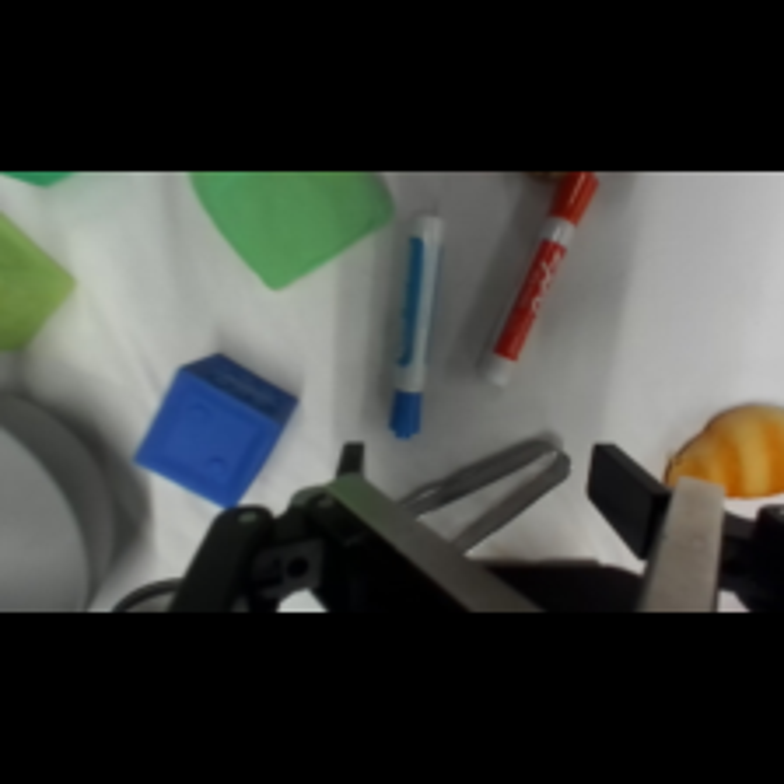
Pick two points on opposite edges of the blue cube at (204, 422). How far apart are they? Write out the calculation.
Actual span ≈ 5.3 cm
Edges: (164, 402), (267, 455)
Span in the image = √((267 − 164)² + (455 − 402)²) = 116 px
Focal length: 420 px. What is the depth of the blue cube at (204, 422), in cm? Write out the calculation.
Depth = focal length × actual span ÷ span in the image = 420 × 5.3 ÷ 116 = 19.2 cm
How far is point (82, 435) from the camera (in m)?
0.249
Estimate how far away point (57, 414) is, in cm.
24.6
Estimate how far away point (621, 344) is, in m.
0.244
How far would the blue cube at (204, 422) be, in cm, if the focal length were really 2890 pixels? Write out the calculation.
Depth = focal length × actual span ÷ span in the image = 2890 × 5.3 ÷ 116 = 132.0 cm
